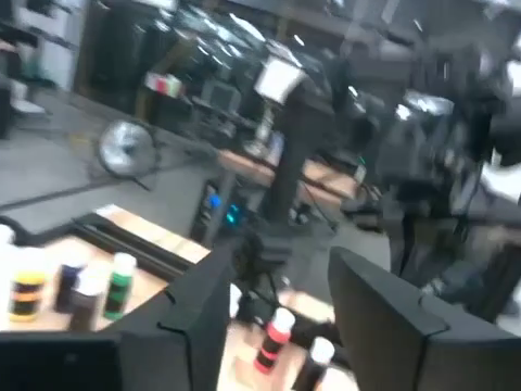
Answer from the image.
The gripper, to aim squarely at the white bottle cap at pixel x=321, y=348, must move in the image down.
In the gripper's forward direction, the gap from the tips to the white bottle cap at pixel x=321, y=348 measures 11.4 in.
Lining my fingers up with the white bottle cap at pixel x=321, y=348 takes a sideways move of 3.2 in right.
